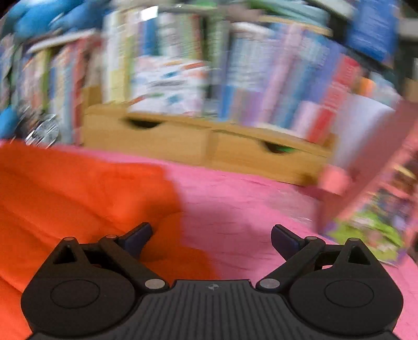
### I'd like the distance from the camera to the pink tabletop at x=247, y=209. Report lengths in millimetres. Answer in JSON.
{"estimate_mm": 266}

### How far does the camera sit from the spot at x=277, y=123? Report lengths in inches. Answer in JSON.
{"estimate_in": 14.0}

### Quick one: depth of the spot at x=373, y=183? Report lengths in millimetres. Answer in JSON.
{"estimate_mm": 186}

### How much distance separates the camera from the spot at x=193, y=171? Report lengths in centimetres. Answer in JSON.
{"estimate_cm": 32.1}

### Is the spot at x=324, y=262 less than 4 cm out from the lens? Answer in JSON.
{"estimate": false}

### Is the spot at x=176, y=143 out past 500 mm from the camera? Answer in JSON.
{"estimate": false}

